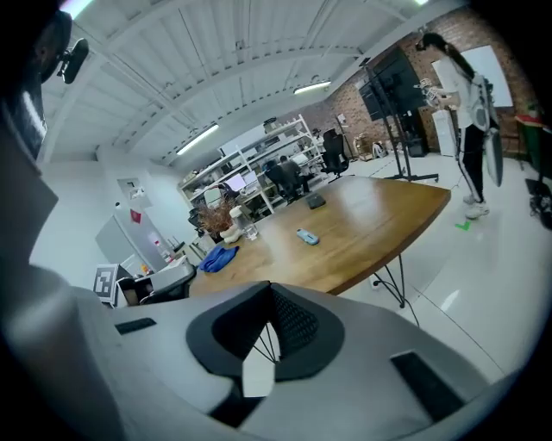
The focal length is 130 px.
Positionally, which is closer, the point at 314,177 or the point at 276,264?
the point at 276,264

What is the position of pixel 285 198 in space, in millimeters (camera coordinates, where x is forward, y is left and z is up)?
(2822, -244, 437)

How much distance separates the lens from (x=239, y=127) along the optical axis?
3.150m

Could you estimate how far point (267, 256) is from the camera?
0.420 metres

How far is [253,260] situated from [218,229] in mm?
287

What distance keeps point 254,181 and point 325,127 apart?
294.0 cm

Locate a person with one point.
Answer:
(461, 77)

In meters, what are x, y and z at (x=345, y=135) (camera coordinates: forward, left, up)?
(3.448, -2.292, 2.659)

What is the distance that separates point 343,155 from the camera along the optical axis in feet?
7.136

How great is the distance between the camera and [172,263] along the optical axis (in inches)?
31.85

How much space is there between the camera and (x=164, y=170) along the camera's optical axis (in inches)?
104.18

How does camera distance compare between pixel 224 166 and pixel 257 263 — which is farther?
pixel 224 166

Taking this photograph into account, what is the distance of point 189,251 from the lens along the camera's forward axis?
187.4 cm

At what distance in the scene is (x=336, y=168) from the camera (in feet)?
7.362

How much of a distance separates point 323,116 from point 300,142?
134.5cm

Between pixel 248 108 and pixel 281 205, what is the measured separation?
279.3 cm

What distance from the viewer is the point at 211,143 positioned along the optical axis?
10.356 ft
